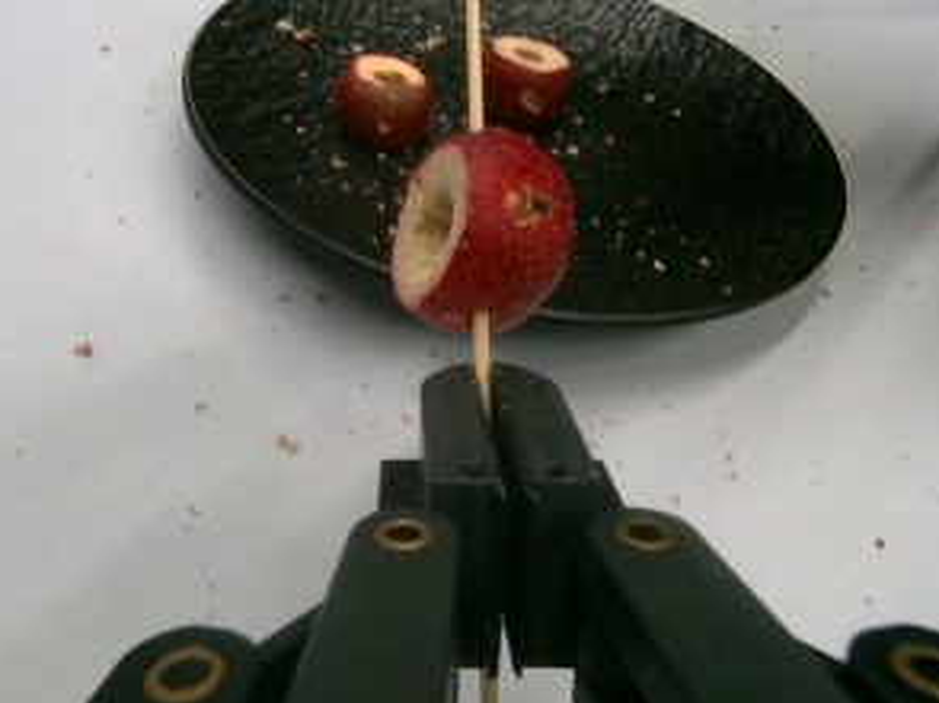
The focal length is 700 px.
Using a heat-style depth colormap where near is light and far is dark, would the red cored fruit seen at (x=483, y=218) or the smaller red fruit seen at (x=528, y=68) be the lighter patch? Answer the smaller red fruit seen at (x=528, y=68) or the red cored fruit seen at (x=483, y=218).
The red cored fruit.
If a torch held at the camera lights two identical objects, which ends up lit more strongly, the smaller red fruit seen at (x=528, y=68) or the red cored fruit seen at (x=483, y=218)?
The red cored fruit.
